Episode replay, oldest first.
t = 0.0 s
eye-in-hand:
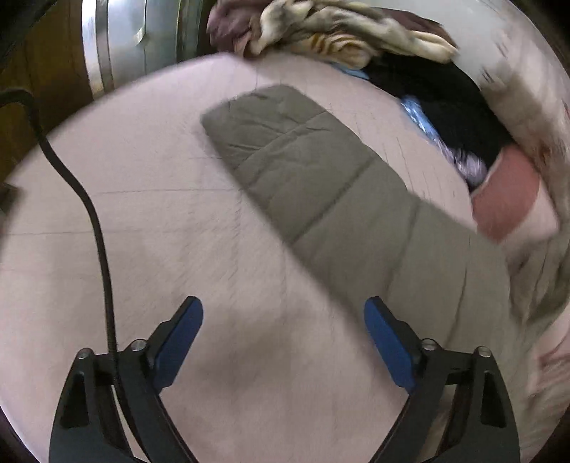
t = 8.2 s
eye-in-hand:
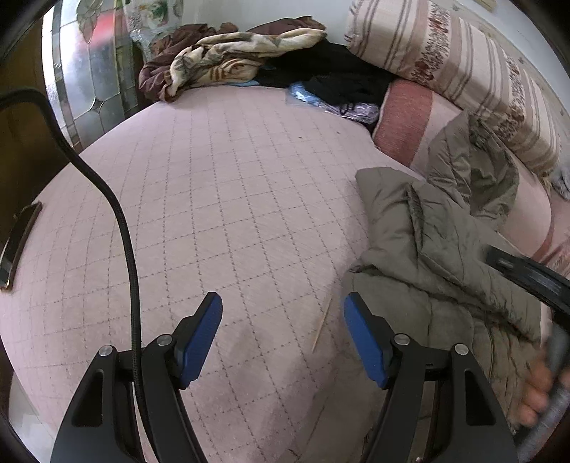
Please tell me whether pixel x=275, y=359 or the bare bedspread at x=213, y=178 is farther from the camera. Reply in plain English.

Comparing the bare bedspread at x=213, y=178 and pixel x=275, y=359, the more distant object is the bare bedspread at x=213, y=178.

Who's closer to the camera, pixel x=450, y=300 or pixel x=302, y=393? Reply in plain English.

Between pixel x=302, y=393 and pixel x=450, y=300, the nearer to the camera turns out to be pixel x=302, y=393.

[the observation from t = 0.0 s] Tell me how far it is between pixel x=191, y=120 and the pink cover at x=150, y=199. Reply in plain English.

Measured in 3D, the distance from pixel x=191, y=120 to the pink cover at x=150, y=199 is 0.098 m.

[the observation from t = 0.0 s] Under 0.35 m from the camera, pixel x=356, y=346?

yes

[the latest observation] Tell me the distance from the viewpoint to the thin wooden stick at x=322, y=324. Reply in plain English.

Looking through the camera, the thin wooden stick at x=322, y=324 is about 0.200 m away.

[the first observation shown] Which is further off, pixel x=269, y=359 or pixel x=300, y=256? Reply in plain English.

Measured from the camera, the farther of pixel x=269, y=359 and pixel x=300, y=256 is pixel x=300, y=256.

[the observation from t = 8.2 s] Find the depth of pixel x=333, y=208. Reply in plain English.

In camera coordinates, pixel x=333, y=208 has a depth of 0.297 m.

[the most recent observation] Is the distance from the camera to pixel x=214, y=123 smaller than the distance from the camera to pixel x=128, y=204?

no

